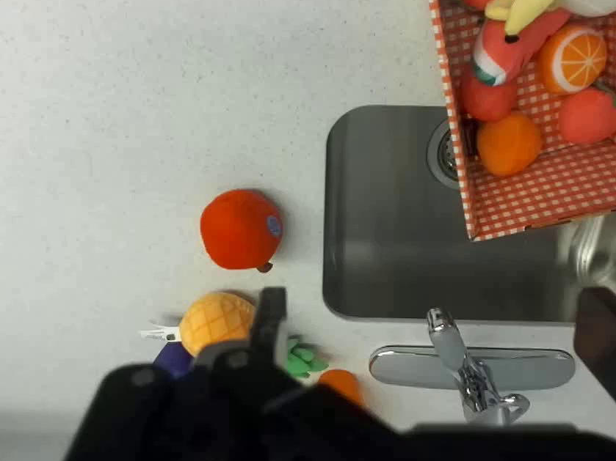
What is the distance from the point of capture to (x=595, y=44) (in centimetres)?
42.5

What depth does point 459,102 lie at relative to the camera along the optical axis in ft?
1.613

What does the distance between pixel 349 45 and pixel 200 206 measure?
0.753 ft

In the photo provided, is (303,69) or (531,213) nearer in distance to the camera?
(531,213)

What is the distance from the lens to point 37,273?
63.6 cm

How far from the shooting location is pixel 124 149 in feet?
1.816

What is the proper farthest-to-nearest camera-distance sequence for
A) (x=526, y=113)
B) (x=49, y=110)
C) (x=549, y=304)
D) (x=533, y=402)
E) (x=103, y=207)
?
(x=533, y=402) > (x=549, y=304) > (x=103, y=207) > (x=49, y=110) > (x=526, y=113)

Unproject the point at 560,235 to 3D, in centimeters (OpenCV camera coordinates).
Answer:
(27.6, 0.6, 57.9)

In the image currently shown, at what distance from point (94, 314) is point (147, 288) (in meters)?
0.082

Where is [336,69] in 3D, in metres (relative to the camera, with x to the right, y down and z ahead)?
(0.027, -0.151, 0.504)

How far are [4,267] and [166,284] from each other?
0.185 meters

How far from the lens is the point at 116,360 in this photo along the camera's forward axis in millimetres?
704

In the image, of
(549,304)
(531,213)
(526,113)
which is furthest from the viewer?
(549,304)

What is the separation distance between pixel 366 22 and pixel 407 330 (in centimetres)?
36.2

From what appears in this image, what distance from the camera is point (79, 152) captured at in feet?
1.823

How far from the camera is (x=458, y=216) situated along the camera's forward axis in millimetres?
574

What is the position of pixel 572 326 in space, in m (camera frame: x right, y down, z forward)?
(0.322, 0.117, 0.646)

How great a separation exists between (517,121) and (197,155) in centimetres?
30.8

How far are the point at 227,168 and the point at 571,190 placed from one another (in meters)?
0.328

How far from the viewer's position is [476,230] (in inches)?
18.04

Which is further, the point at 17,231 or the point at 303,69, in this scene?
the point at 17,231

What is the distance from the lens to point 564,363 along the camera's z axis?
0.664 metres
